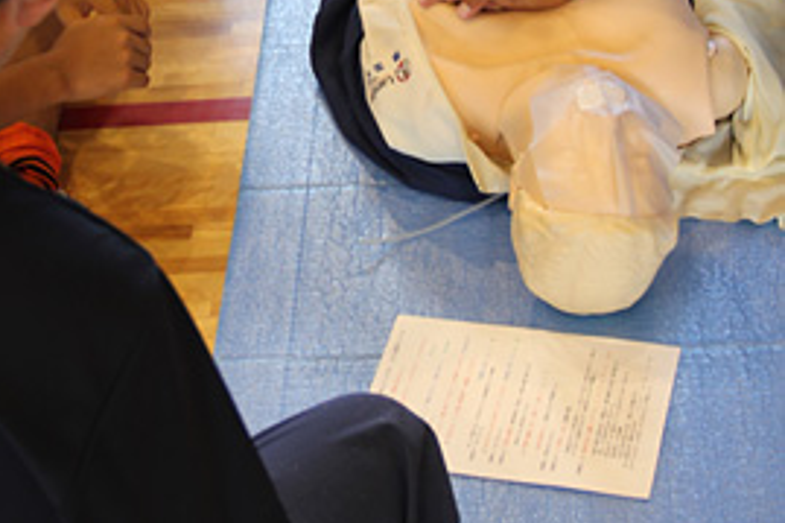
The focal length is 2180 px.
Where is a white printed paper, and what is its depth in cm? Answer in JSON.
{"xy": [535, 401], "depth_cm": 225.3}
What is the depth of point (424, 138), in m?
2.449
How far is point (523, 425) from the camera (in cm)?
223.9
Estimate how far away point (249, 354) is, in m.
2.364
